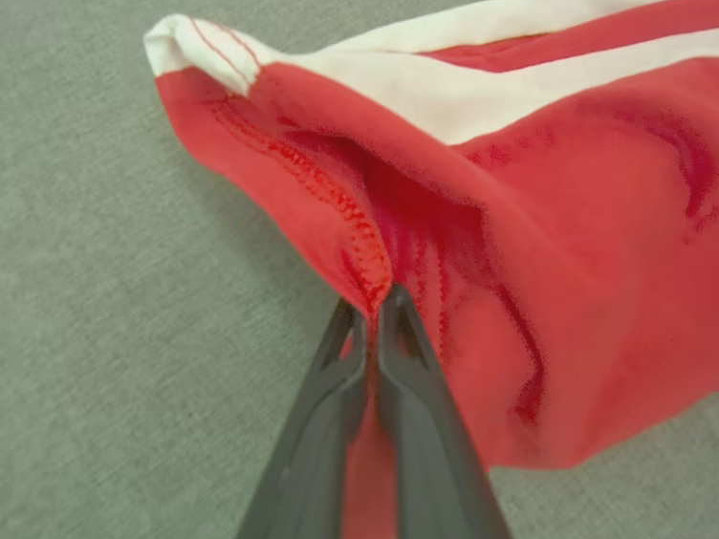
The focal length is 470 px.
Is the spot at pixel [161, 521] nearer to the point the photo was taken from than the spot at pixel [598, 97]?
=> yes
The garment at [663, 209] — depth, in inches?
=> Somewhere near 5.4 inches.
Calculate the distance from the garment at [663, 209] to the spot at pixel [22, 1]. (Unit: inches)
=> About 9.9 inches, straight-line.
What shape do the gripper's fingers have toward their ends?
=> Tapered, narrowing to tips
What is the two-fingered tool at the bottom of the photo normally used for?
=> It is used for grasping and holding objects.
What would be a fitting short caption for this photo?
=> Gripper pinching red and white fabric
